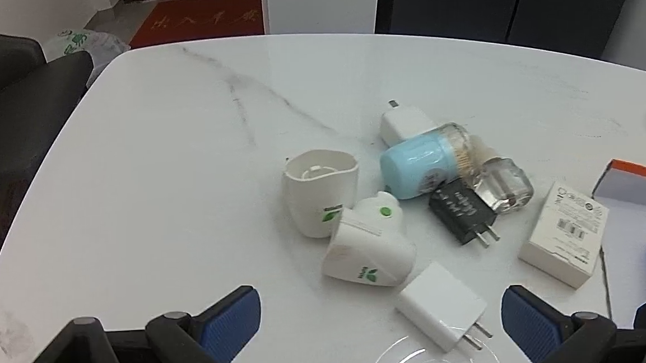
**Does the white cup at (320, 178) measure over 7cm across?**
No

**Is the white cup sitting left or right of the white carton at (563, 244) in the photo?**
Left

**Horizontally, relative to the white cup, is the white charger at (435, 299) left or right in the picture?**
Right

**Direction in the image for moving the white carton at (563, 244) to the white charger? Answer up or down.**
Down

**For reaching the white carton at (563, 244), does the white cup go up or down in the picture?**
Down

